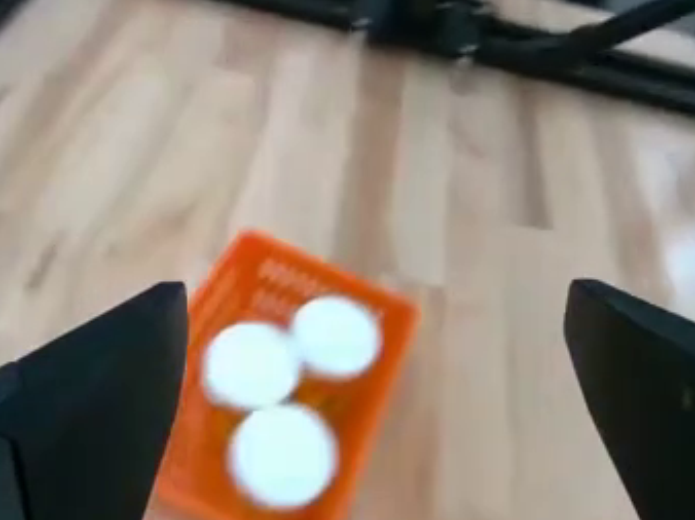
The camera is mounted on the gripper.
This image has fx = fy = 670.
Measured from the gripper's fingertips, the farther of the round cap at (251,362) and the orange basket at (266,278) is the orange basket.
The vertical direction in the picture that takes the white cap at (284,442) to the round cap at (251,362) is up.
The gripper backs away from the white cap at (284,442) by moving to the right.
